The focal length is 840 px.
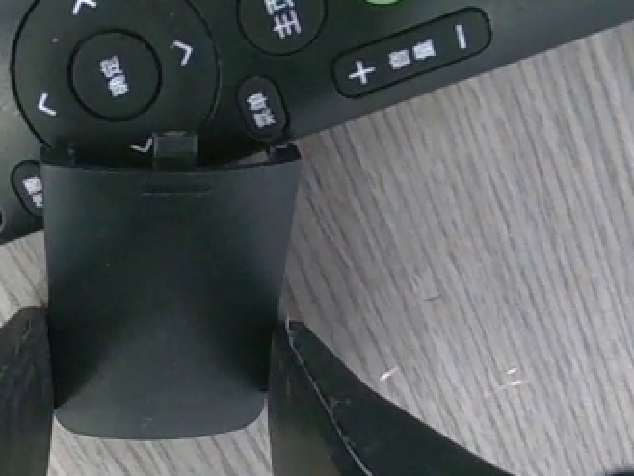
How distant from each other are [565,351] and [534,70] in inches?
2.06

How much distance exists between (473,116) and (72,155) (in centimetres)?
6.5

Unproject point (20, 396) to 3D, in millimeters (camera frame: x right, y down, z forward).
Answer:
(-36, 19, 96)

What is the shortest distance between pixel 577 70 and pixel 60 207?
84 mm

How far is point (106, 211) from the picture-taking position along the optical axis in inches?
4.74

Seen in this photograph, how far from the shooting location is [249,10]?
11.5cm

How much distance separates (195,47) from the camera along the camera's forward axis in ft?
0.381

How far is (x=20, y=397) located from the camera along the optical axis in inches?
3.78

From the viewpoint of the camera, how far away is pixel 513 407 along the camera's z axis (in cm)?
16.3

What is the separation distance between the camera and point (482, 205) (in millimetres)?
147

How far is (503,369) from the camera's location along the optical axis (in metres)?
0.160

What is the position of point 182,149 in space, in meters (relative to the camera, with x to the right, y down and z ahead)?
(-0.020, -0.013, 0.121)

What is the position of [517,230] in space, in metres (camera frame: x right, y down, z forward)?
(0.033, -0.001, 0.149)

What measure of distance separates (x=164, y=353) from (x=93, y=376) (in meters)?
0.013

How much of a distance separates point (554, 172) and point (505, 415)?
48mm

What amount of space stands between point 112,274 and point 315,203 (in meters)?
0.037

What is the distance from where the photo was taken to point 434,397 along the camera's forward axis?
0.160 meters

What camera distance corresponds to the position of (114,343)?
13.3cm
